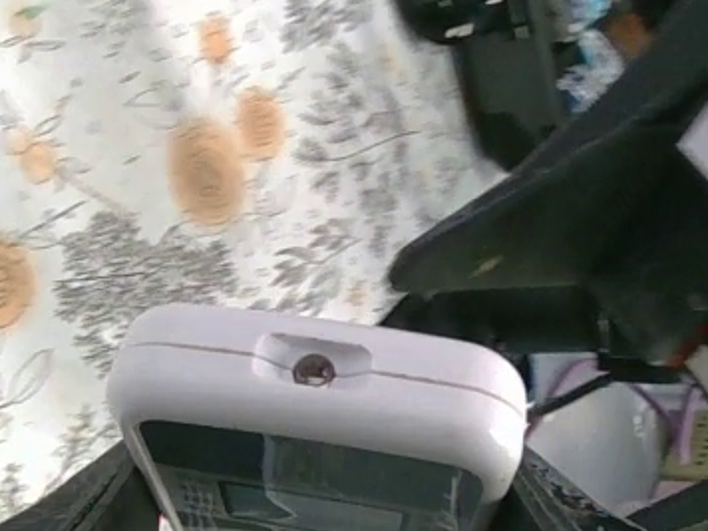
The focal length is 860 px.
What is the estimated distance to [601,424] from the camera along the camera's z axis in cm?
71.5

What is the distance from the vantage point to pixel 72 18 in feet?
0.937

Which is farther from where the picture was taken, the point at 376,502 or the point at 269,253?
the point at 269,253

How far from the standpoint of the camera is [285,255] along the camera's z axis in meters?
0.370

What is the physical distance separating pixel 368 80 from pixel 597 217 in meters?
0.215

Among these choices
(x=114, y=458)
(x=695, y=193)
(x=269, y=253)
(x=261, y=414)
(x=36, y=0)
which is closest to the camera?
(x=261, y=414)

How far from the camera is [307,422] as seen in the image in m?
0.101

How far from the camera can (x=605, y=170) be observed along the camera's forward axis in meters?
0.238

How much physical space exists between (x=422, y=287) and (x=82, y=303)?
113 mm

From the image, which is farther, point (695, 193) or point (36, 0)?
point (36, 0)

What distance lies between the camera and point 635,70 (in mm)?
237

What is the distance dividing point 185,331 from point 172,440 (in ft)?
0.049

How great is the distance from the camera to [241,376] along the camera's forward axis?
0.333 feet

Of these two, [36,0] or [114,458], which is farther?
[36,0]

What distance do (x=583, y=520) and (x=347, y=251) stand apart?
0.315 metres

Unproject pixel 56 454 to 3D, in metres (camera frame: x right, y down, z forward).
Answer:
(-0.093, 0.059, 0.262)

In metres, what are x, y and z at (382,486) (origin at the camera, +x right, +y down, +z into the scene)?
(0.004, 0.029, 0.111)

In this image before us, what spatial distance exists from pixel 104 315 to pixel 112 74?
8.2cm

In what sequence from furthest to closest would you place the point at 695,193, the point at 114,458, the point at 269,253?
the point at 269,253
the point at 695,193
the point at 114,458

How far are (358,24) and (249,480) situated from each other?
0.355 m

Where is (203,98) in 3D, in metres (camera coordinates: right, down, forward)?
(-0.058, -0.063, 0.337)

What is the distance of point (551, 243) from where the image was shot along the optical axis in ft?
0.826

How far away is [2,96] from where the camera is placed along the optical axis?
0.260 meters
